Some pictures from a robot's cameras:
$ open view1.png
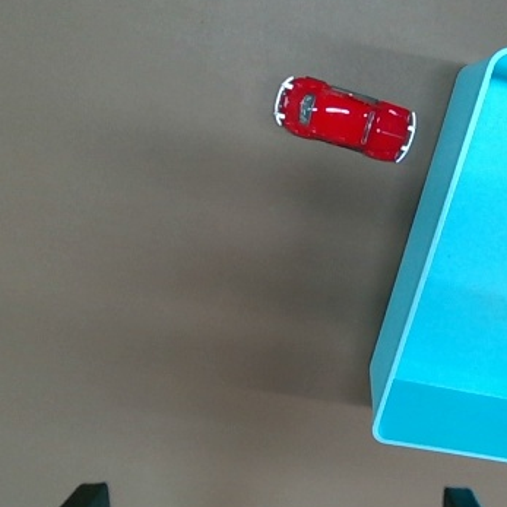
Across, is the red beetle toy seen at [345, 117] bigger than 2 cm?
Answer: yes
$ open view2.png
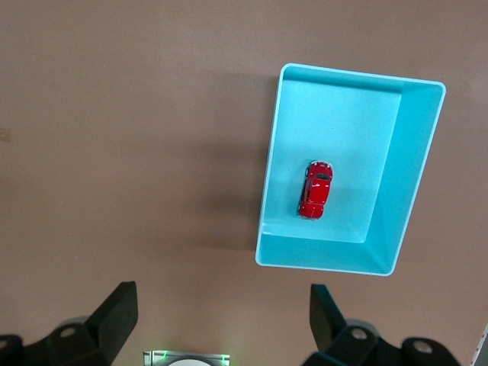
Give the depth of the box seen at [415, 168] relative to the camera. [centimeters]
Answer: 45.8 cm from the camera.
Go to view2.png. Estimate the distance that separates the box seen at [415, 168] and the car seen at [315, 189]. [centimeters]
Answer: Approximately 16.1 cm.
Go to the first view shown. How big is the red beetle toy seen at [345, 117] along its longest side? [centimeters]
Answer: Roughly 11.6 cm.
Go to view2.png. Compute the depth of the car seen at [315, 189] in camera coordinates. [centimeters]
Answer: Roughly 52.2 cm from the viewpoint.
